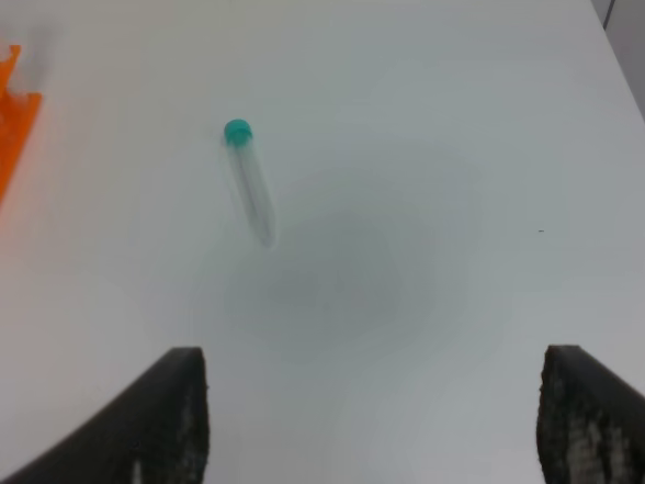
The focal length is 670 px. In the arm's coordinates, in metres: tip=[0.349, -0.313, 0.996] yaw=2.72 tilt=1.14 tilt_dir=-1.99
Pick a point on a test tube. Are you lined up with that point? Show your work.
Test tube: pixel (248, 183)
Where the gripper would land if lowered straight down: below the picture
Error right in the picture ≈ -0.069 m
Error up in the picture ≈ 0.299 m
Picture right, in the arm's axes = (cos(yaw), sin(yaw)) = (cos(2.72), sin(2.72)) = (-0.912, 0.409)
Picture up, in the arm's axes = (-sin(yaw), cos(yaw)) = (-0.409, -0.912)
Move = error right * picture right + error up * picture up = -0.069 * (-0.912, 0.409) + 0.299 * (-0.409, -0.912) = (-0.059, -0.301) m
Target = tip + move = (0.349, -0.313) + (-0.059, -0.301) = (0.290, -0.614) m
Length of the move = sqrt((-0.059)^2 + (-0.301)^2) = 0.307 m
Lined up (within 0.02 m)? 0.307 >= 0.02, so no
